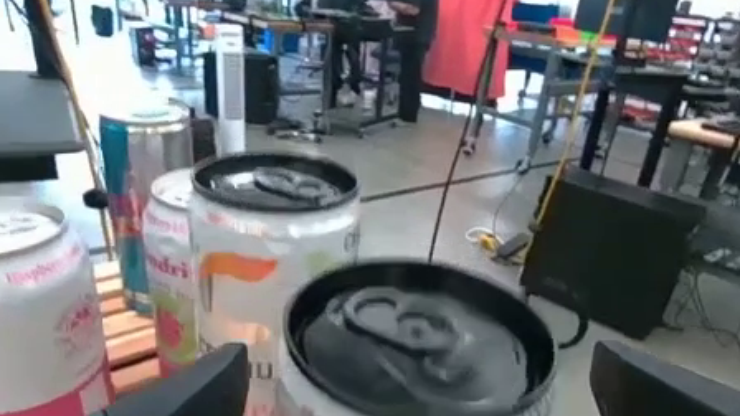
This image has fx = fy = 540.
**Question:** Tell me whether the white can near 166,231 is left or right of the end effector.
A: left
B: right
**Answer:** A

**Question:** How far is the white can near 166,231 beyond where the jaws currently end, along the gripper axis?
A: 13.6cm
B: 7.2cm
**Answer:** A

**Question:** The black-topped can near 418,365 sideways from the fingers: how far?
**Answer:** Left by 0.2cm.

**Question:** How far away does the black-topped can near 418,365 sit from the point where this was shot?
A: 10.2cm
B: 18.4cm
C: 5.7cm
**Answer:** A

